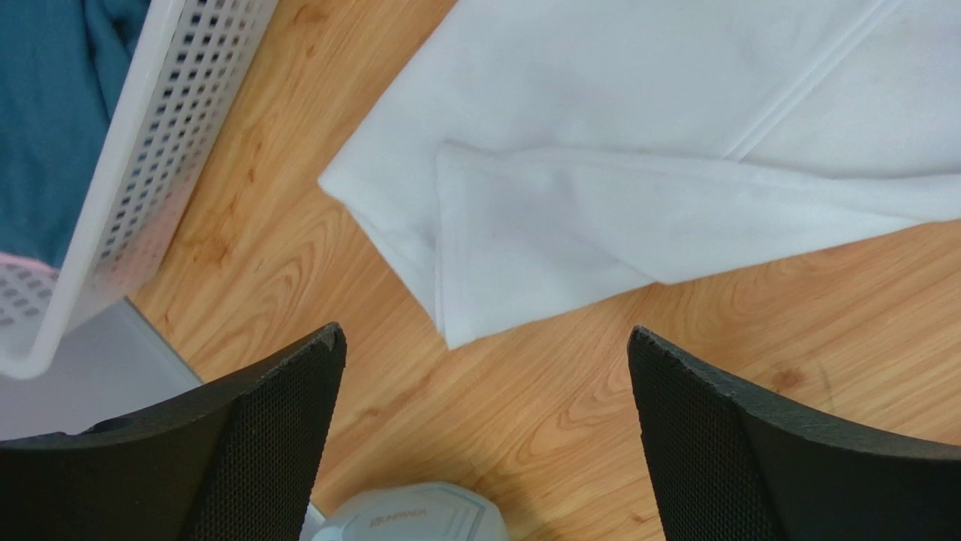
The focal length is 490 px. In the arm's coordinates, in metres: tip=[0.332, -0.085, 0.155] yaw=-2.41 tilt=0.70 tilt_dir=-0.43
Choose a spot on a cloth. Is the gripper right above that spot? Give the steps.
Cloth: pixel (632, 170)
Where the gripper would land: (567, 251)
Offset right in the image ≈ 0.033 m
Offset up in the image ≈ 0.047 m
Image right, in the arm's axes = (cos(yaw), sin(yaw)) = (cos(-2.41), sin(-2.41)) = (-0.744, -0.668)
Image up, in the arm's axes = (-sin(yaw), cos(yaw)) = (0.668, -0.744)
Move = offset right × image right + offset up × image up = 0.033 × (-0.744, -0.668) + 0.047 × (0.668, -0.744) = (0.007, -0.057) m
New position = tip + move = (0.332, -0.085) + (0.007, -0.057) = (0.339, -0.142) m
Distance to move = √(0.007² + (-0.057)²) = 0.057 m
Lined up (within 0.02 m)? 0.057 ≥ 0.02, so no
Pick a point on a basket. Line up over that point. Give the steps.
Basket: pixel (56, 102)
Where the gripper would land: (567, 251)
Offset right in the image ≈ -0.303 m
Offset up in the image ≈ 0.083 m
Image right, in the arm's axes = (cos(yaw), sin(yaw)) = (cos(-2.41), sin(-2.41)) = (-0.744, -0.668)
Image up, in the arm's axes = (-sin(yaw), cos(yaw)) = (0.668, -0.744)
Move = offset right × image right + offset up × image up = -0.303 × (-0.744, -0.668) + 0.083 × (0.668, -0.744) = (0.281, 0.141) m
New position = tip + move = (0.332, -0.085) + (0.281, 0.141) = (0.613, 0.056) m
Distance to move = √(0.281² + 0.141²) = 0.314 m
Lined up before moving (within 0.02 m)? 0.314 ≥ 0.02, so no
